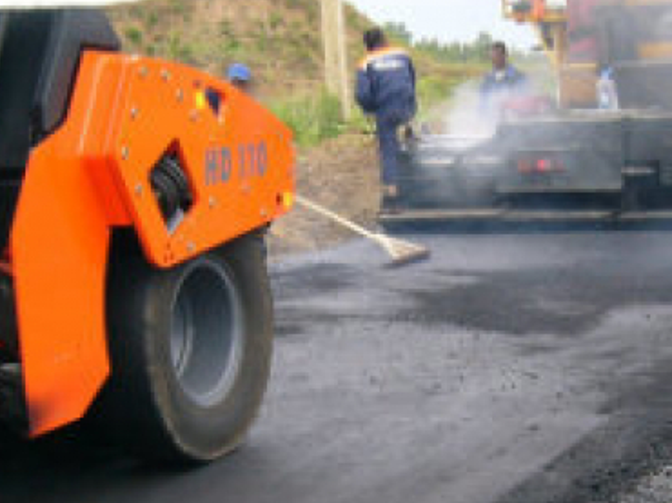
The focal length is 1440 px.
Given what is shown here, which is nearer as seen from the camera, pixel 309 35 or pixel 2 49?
pixel 2 49

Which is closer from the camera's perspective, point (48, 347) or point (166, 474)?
point (48, 347)

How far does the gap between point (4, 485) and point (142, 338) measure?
850mm

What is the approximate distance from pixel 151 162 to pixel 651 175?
740 cm

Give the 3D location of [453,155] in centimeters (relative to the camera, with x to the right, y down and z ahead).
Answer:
(102, -84, 1250)

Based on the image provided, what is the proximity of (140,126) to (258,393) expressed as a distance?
1407 millimetres

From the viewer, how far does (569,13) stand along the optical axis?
14.4 m

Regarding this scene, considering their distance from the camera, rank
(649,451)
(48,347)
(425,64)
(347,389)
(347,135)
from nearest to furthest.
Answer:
(48,347) → (649,451) → (347,389) → (347,135) → (425,64)

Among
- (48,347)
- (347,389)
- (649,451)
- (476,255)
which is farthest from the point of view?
(476,255)

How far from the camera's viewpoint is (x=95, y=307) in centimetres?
473

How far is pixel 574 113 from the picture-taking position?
1250 centimetres

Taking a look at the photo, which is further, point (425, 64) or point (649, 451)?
point (425, 64)

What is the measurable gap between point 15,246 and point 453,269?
6372 mm

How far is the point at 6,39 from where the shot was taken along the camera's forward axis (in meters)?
4.79

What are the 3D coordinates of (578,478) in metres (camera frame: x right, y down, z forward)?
(0.86, 0.81, 5.07)

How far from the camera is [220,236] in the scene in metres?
5.36

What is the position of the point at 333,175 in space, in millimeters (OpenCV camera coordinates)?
(-25, -826, 15659)

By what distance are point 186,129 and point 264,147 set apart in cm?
65

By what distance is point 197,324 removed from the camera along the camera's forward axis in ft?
18.7

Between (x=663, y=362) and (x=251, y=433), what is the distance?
2.17 metres

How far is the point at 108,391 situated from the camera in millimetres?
5119

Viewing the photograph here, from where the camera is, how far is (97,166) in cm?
468

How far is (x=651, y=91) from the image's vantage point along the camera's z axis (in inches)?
556
